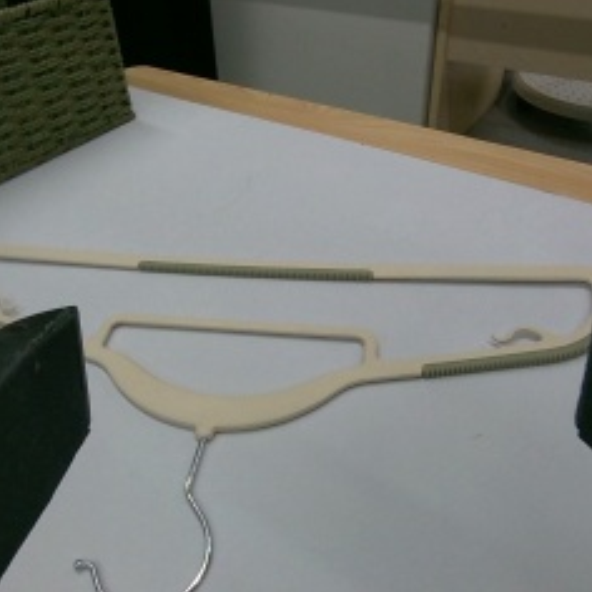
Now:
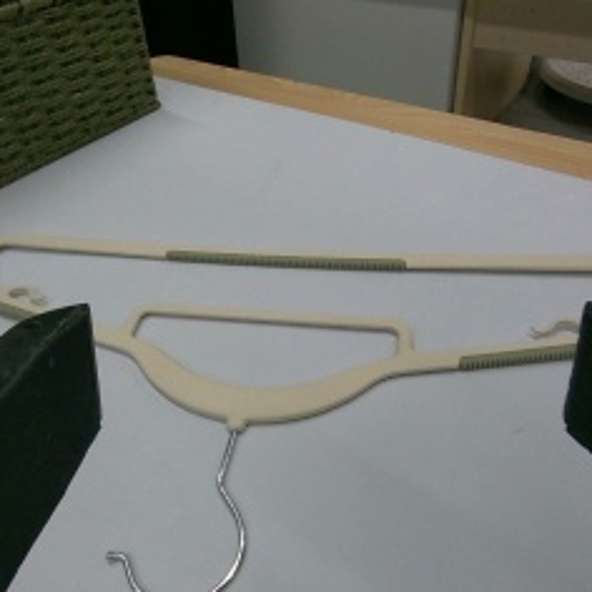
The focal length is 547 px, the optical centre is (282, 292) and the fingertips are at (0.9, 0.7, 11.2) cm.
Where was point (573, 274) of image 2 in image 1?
[532, 284]
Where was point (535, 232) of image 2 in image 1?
[497, 243]
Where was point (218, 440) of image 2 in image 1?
[187, 448]
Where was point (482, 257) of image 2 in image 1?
[446, 267]
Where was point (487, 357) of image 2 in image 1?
[450, 365]
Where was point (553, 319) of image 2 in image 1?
[513, 327]
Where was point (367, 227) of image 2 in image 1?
[336, 238]
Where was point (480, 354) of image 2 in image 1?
[442, 362]
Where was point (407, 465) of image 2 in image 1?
[371, 470]
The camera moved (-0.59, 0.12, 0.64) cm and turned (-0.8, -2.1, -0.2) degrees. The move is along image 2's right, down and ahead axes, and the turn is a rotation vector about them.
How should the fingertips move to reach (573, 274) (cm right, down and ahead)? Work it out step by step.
Match in image 1: (532, 284)
Lens distortion: small
Without the rotation = (532, 284) rotated by (0.8, 2.1, 0.2) degrees = (557, 277)
Shift in x = 557 - 573 = -16 px
Pixels from centre = 557 - 282 = 275 px
Depth = (focal length * move right - pixels from centre * move ahead) / shift = (547 * (-0.59) - 275 * 0.64) / (-16) = (-322.73 - 176) / (-16) = -498.73 / (-16) = 31.2 cm
Right of the camera = (x - centre x) * depth / focal length = (573 - 282) * 31.2 / 547 = 16.6 cm
Down from the camera = (y - centre y) * depth / focal length = (274 - 292) * 31.2 / 547 = -1.0 cm
Offset = (right, down, depth) - fingertips = (16.6, -1.0, 31.2) - (0.9, 0.7, 11.2) = (15.7, -1.7, 20.0) cm
Is that point where the fingertips would close? no
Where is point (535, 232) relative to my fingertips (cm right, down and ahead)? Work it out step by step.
Match in image 1: (497, 243)
Lens distortion: small, but the point shifts too little to triangulate reliably
Estimated depth ~ 33.3 cm
Right of the camera = (x - centre x) * depth / focal length = (535 - 282) * 33.3 / 547 = 15.4 cm
Down from the camera = (y - centre y) * depth / focal length = (232 - 292) * 33.3 / 547 = -3.7 cm
Offset = (right, down, depth) - fingertips = (15.4, -3.7, 33.3) - (0.9, 0.7, 11.2) = (14.5, -4.4, 22.1) cm
Is that point where the fingertips would close? no
